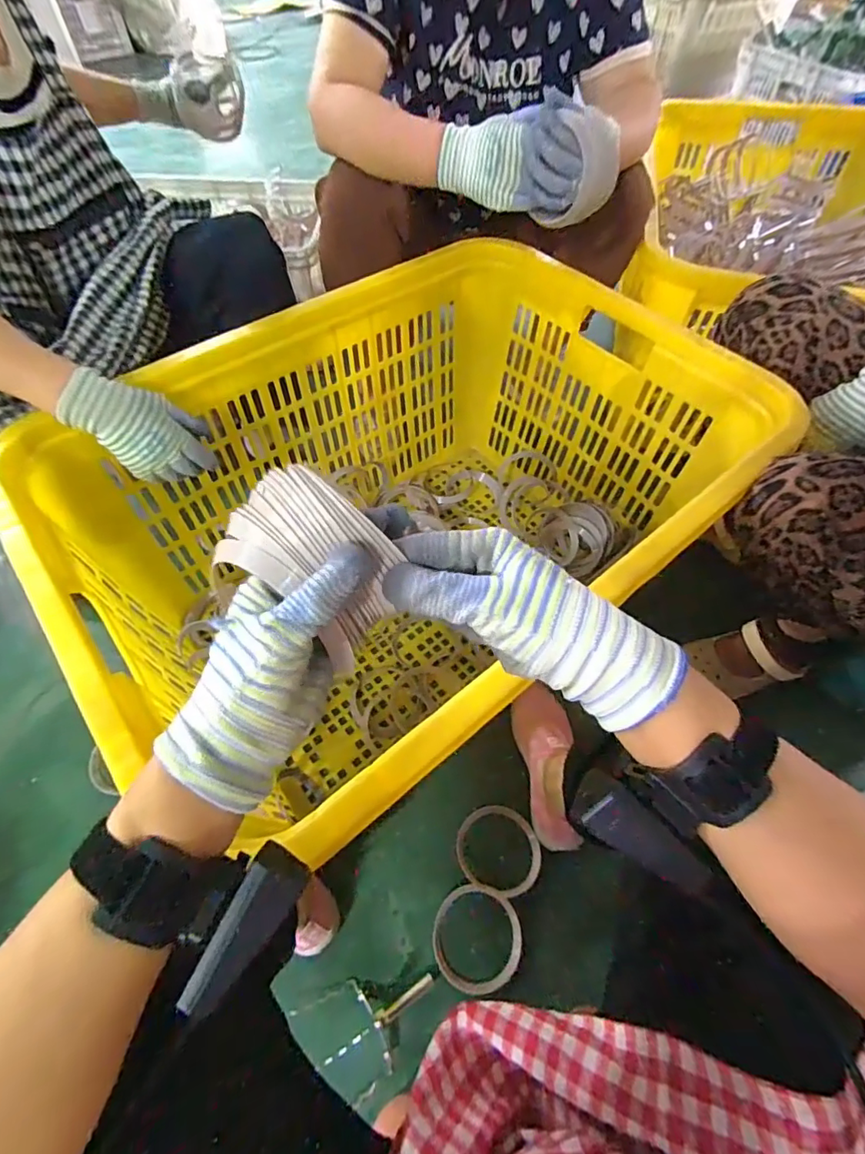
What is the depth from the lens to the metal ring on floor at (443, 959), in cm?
64.7
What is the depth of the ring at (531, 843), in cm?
69.0
